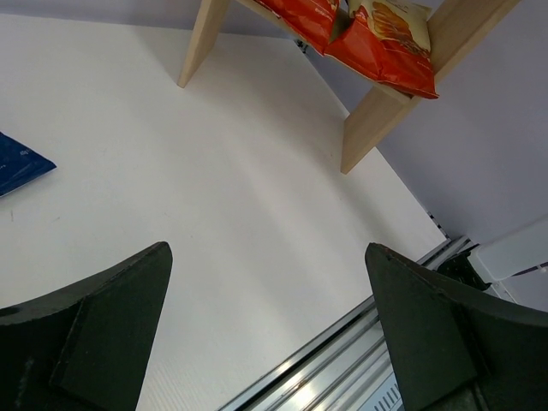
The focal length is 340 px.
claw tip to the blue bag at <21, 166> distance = 40.6 centimeters
